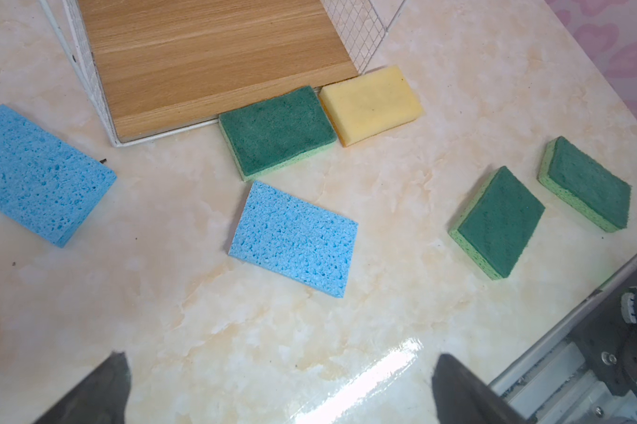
The estimated width of the yellow sponge at [373, 102] is 7.0 cm.
Of the blue sponge at [12, 163] and the yellow sponge at [373, 102], the camera is closer to the blue sponge.
